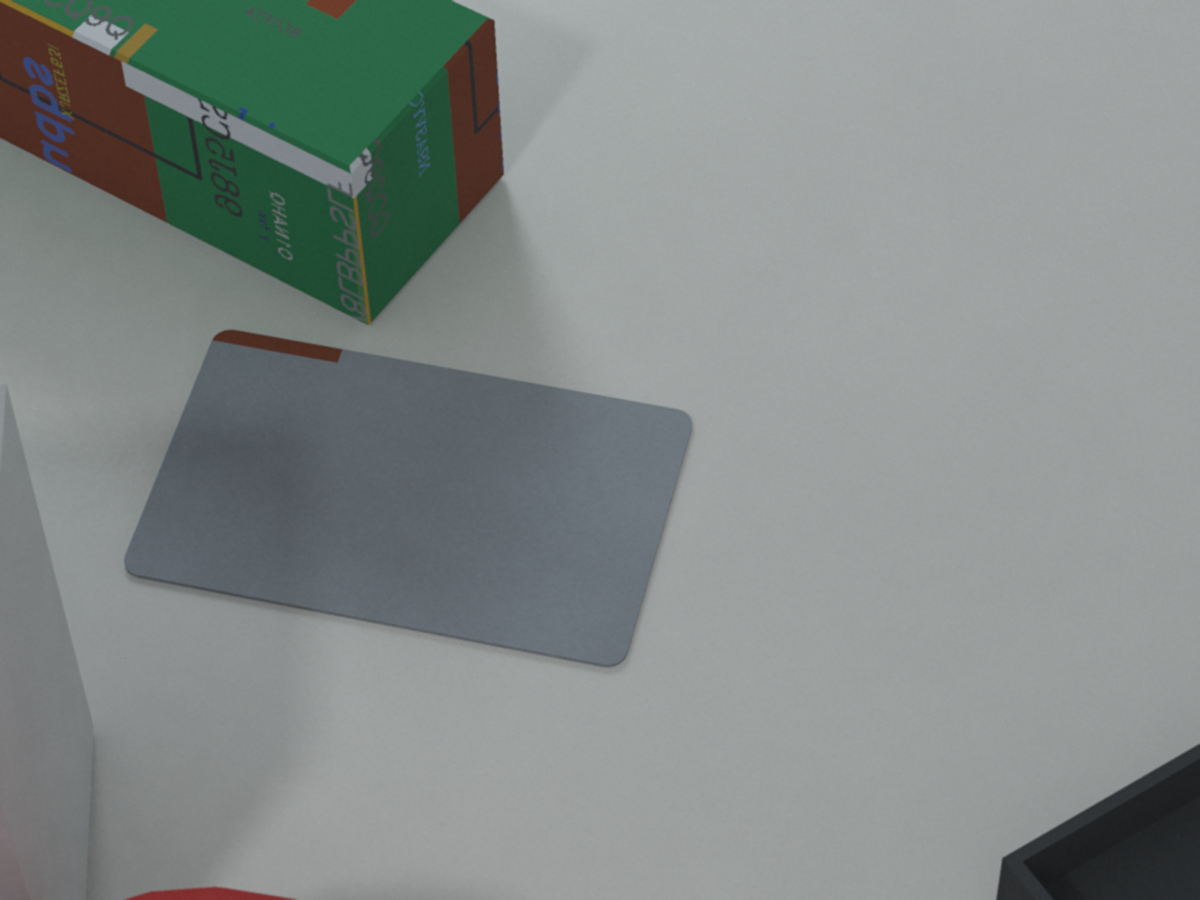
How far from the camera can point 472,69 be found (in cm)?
58.2

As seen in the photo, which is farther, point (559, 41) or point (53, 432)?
point (559, 41)

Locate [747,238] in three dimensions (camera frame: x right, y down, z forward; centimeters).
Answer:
(2.6, -3.8, 60.3)

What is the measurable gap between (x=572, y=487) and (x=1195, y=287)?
0.118 m

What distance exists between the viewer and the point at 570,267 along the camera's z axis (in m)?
0.599

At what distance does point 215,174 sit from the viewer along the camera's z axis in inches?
23.02

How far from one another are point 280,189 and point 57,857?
134 mm

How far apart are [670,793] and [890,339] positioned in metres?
0.100

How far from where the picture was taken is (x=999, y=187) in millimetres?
609

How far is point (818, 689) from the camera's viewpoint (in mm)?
544

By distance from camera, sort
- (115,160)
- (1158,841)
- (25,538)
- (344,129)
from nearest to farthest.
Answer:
(25,538)
(1158,841)
(344,129)
(115,160)

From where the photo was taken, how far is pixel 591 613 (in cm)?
55.3

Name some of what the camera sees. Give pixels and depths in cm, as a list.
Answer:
- card (414,497): 56.8 cm

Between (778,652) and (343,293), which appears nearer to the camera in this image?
(778,652)

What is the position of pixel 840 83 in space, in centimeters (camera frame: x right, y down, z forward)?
(4.5, -6.8, 62.5)

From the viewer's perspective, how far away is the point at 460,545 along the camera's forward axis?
0.561 m

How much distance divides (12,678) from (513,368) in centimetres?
14.6

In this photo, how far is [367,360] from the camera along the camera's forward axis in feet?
1.923
